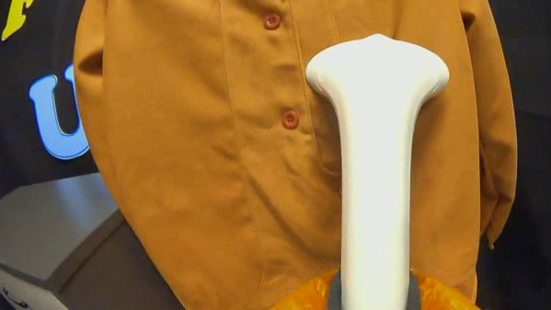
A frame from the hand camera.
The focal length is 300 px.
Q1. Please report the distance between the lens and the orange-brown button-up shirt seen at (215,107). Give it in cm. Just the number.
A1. 26.3

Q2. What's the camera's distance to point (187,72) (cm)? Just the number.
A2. 25.9

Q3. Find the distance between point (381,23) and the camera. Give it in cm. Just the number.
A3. 23.1

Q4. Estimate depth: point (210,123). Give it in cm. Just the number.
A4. 26.6

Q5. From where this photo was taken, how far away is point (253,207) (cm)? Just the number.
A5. 27.7

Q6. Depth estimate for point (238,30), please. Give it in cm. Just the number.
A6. 24.8

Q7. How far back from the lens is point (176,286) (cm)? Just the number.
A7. 28.2

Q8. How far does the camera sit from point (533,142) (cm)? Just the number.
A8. 48.2

